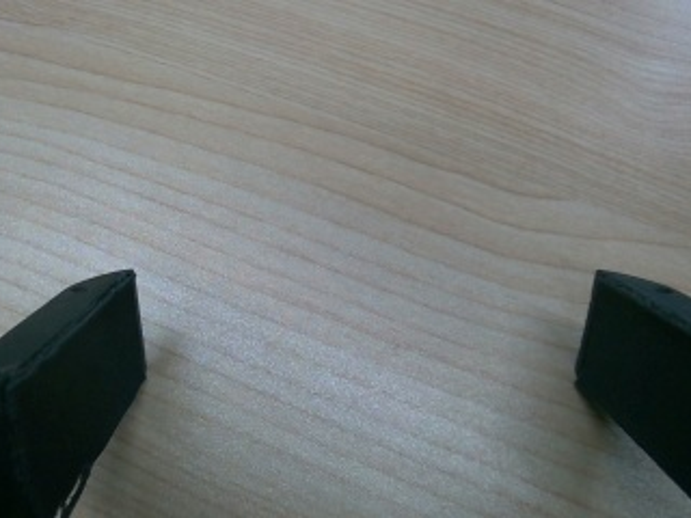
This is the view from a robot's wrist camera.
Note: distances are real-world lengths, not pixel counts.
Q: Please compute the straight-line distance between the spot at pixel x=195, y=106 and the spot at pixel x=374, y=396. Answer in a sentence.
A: The distance from the spot at pixel x=195, y=106 to the spot at pixel x=374, y=396 is 9.2 centimeters.
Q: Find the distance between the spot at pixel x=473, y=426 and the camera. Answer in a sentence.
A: In camera coordinates, the spot at pixel x=473, y=426 has a depth of 9.5 centimeters.
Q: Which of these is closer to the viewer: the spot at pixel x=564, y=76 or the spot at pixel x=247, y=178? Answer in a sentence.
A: The nearer to the camera, of the spot at pixel x=564, y=76 and the spot at pixel x=247, y=178, is the spot at pixel x=247, y=178.
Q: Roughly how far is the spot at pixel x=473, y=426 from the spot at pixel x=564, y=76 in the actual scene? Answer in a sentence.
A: Measured point to point, the spot at pixel x=473, y=426 and the spot at pixel x=564, y=76 are 10.6 centimeters apart.
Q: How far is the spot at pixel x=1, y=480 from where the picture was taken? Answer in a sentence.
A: The camera is separated from the spot at pixel x=1, y=480 by 5.5 centimeters.
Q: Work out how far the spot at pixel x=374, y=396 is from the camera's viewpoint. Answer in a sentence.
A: Measured from the camera, the spot at pixel x=374, y=396 is 9.6 centimeters away.
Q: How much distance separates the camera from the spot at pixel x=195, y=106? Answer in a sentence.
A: Looking through the camera, the spot at pixel x=195, y=106 is about 12.9 centimeters away.
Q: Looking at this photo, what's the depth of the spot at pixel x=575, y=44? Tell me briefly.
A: The spot at pixel x=575, y=44 sits 14.7 centimeters from the camera.
